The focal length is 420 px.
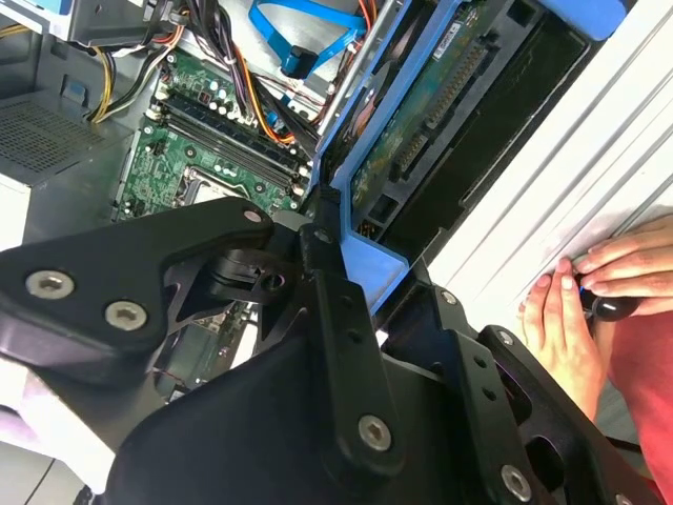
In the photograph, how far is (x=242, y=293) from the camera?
0.364ft

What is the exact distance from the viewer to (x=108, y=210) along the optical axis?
45.6 centimetres

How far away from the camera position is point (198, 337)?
1.488 ft

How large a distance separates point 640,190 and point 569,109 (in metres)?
0.12

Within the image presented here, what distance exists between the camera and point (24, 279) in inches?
2.56

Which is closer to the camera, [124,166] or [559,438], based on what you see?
[559,438]

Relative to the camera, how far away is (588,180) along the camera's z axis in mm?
420

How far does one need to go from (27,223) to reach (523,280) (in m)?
0.48

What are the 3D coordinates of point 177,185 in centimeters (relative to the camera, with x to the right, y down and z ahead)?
(-16.3, -6.6, 43.0)

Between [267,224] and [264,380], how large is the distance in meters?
0.05

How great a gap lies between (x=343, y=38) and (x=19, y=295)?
0.986 feet

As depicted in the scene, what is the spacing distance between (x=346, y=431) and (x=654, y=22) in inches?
17.81

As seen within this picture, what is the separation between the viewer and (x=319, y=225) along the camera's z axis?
12.6cm

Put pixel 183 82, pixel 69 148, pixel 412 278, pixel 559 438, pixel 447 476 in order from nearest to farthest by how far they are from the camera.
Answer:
1. pixel 447 476
2. pixel 559 438
3. pixel 412 278
4. pixel 69 148
5. pixel 183 82

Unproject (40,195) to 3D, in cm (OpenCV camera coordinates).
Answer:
(-21.4, -3.9, 29.9)

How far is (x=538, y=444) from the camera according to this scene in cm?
9.8

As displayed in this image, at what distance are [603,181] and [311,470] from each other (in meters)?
0.46

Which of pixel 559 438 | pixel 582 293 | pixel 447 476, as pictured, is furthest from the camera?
pixel 582 293

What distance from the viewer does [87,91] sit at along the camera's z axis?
39.7 cm

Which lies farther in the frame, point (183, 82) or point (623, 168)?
point (623, 168)

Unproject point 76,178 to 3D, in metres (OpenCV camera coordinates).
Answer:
(-0.214, -0.059, 0.341)

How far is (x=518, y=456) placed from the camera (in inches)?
2.97

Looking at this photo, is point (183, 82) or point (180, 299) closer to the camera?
point (180, 299)
